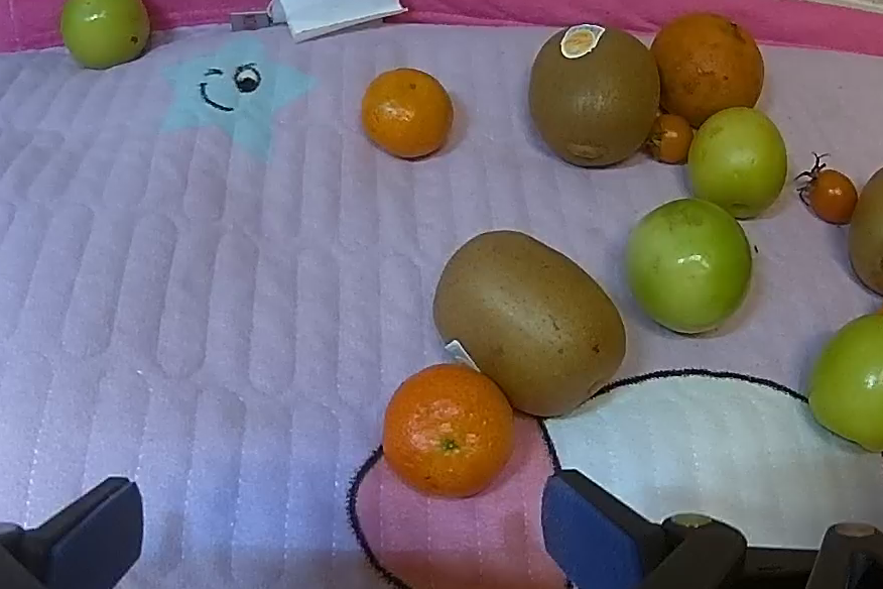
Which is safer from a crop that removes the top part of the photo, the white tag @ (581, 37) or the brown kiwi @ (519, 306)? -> the brown kiwi
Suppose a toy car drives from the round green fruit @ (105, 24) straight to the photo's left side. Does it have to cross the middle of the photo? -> no
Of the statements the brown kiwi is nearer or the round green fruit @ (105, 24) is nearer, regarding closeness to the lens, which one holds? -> the brown kiwi is nearer
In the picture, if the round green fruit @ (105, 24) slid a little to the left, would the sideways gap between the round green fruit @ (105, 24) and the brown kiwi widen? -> yes
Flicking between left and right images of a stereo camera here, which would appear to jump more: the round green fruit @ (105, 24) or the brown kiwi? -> the brown kiwi
